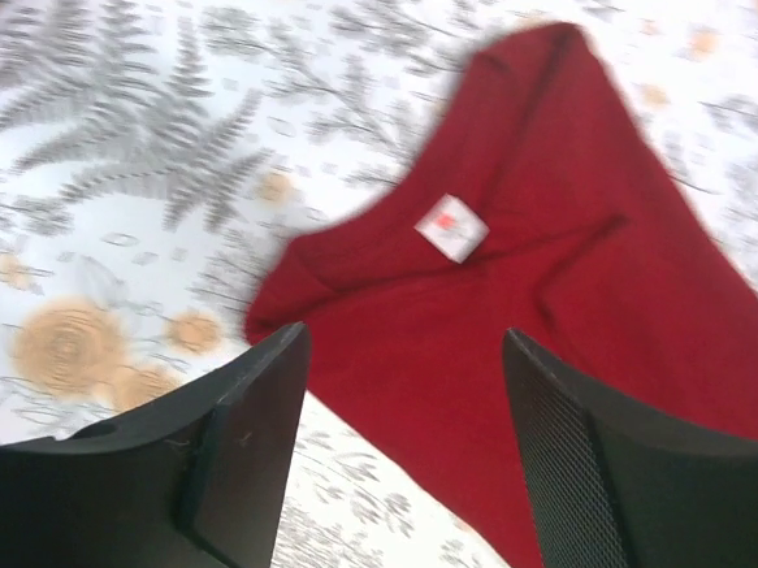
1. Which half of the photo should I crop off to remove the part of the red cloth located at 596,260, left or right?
right
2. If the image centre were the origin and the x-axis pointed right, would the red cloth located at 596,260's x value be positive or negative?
positive
